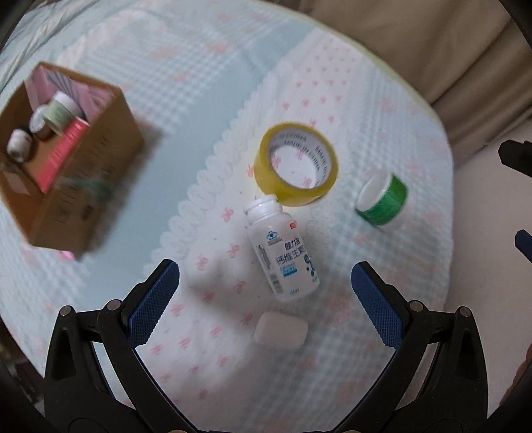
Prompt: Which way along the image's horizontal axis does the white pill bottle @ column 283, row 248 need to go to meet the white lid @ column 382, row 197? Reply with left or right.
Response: Right

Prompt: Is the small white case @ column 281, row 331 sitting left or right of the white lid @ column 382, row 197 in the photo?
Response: Left

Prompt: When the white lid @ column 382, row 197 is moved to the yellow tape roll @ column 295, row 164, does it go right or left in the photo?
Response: Left

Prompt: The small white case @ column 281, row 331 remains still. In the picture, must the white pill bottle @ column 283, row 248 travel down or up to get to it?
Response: Down

